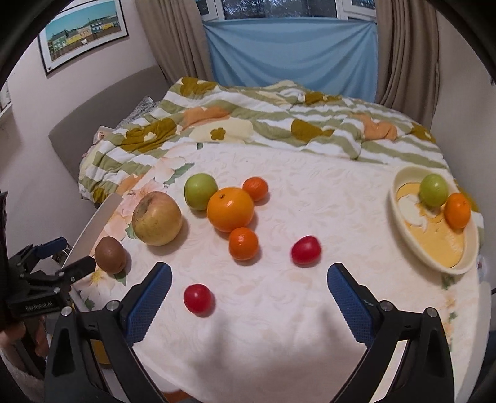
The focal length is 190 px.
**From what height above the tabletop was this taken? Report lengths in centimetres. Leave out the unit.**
20.4

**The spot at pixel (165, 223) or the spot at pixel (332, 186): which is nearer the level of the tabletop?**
spot at pixel (332, 186)

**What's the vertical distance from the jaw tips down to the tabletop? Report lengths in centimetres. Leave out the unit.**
8.1

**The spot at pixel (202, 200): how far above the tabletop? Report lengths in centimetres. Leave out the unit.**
2.9

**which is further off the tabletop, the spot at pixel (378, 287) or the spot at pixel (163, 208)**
spot at pixel (163, 208)

